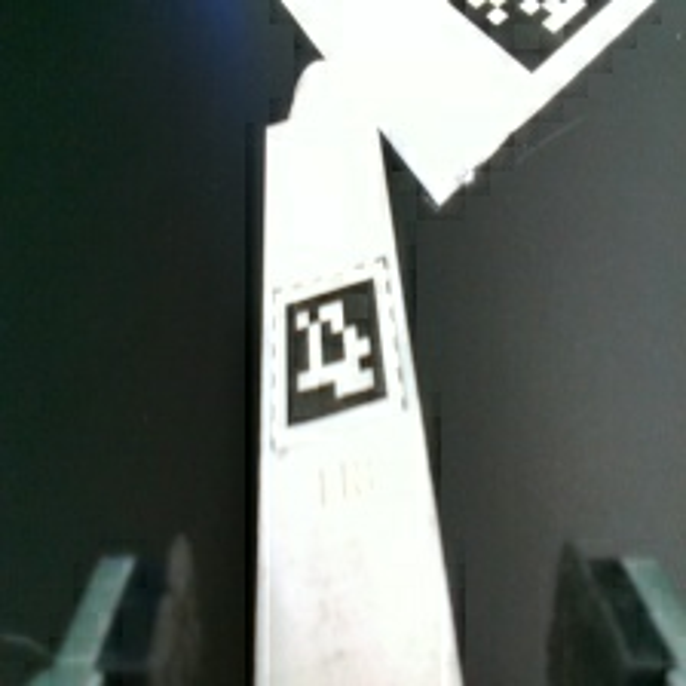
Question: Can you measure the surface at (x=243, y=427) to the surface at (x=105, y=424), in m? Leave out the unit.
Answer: 0.042

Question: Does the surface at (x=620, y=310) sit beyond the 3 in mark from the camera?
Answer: yes

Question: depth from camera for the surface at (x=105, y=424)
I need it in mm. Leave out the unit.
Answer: 140

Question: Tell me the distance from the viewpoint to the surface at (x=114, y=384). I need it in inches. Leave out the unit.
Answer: 5.8

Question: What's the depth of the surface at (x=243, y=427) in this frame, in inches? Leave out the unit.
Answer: 5.2

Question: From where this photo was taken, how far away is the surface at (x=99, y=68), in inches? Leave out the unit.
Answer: 9.2

